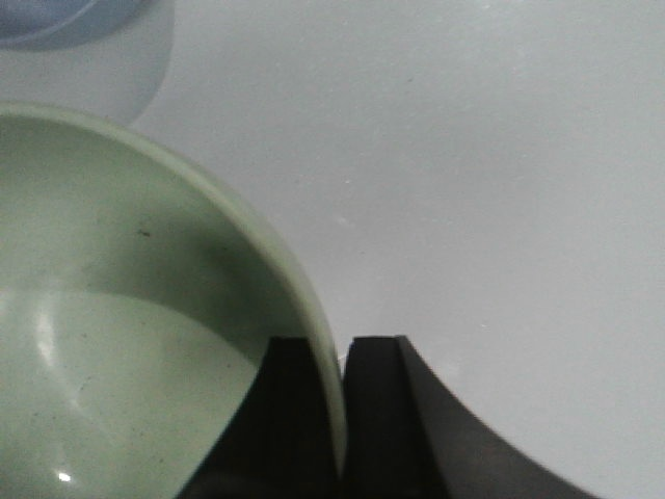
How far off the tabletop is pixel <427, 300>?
0.0 centimetres
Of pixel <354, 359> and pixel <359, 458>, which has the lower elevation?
Pixel <354, 359>
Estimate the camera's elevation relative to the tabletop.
26.5 centimetres
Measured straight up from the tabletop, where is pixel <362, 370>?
16.2 centimetres
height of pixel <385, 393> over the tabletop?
16.9 centimetres
